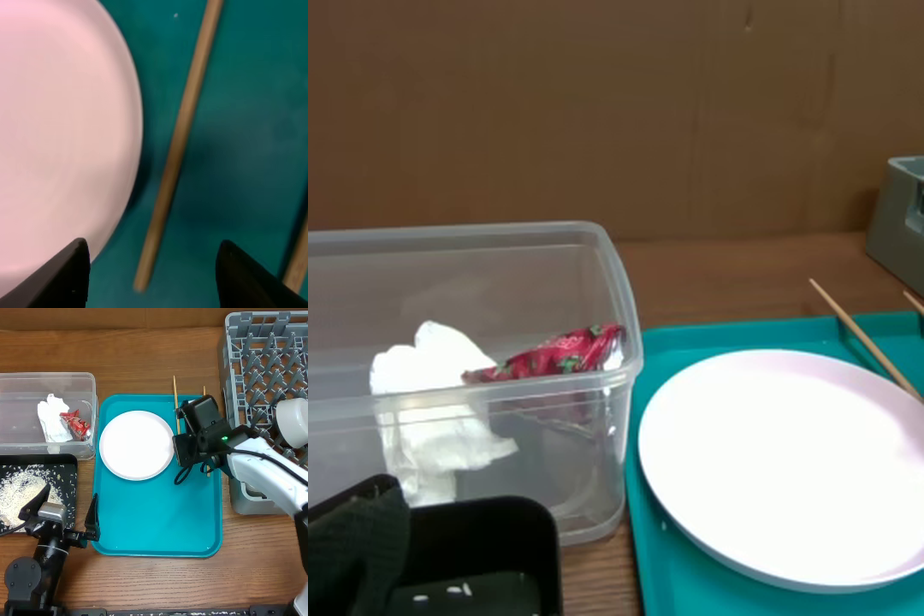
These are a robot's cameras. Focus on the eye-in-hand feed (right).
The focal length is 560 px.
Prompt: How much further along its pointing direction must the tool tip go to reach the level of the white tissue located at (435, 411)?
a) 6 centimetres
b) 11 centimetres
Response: b

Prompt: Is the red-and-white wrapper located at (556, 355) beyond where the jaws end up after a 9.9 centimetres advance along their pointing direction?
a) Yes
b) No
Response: a

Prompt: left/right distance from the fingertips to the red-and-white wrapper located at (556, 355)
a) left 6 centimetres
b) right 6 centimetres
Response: a

